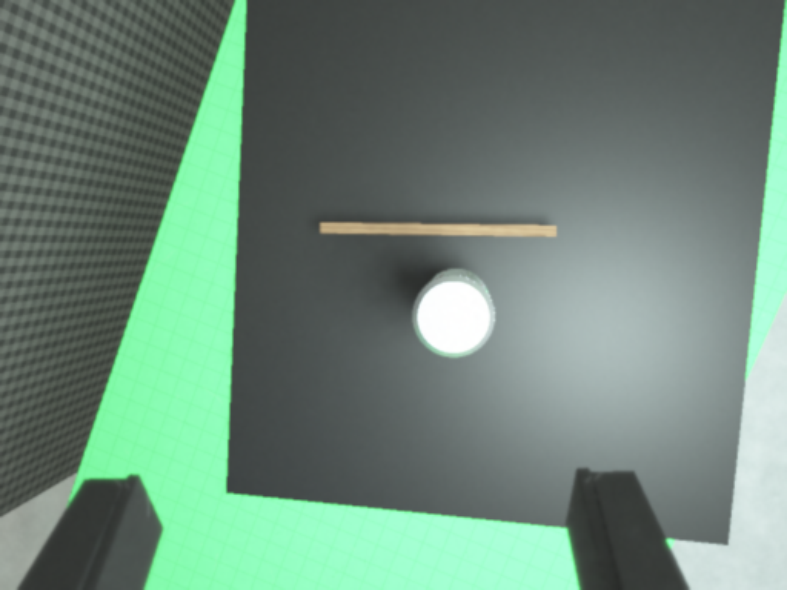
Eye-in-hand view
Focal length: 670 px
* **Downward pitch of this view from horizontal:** 82 deg
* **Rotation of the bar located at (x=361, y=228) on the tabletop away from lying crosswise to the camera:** 1 deg
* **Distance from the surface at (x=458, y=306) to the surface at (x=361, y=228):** 14.8 cm
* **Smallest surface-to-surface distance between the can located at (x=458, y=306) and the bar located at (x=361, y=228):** 2.8 cm
